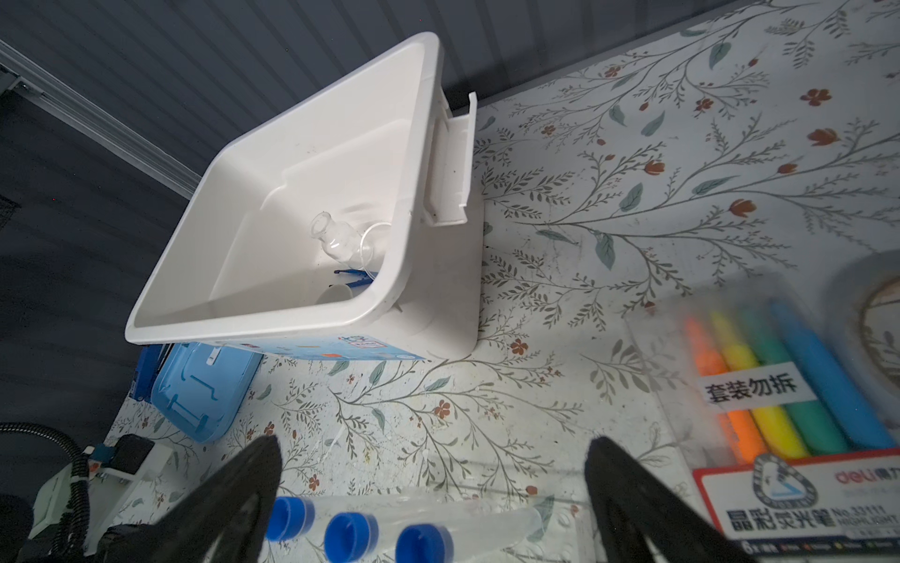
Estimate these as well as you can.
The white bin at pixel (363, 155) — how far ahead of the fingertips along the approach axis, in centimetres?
32.2 centimetres

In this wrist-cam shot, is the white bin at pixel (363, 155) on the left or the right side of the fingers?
left

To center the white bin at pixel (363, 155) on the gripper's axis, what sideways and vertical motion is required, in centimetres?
7.6 centimetres left, 3.8 centimetres up

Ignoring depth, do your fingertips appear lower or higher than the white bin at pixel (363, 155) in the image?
lower

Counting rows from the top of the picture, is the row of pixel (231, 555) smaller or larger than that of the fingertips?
larger

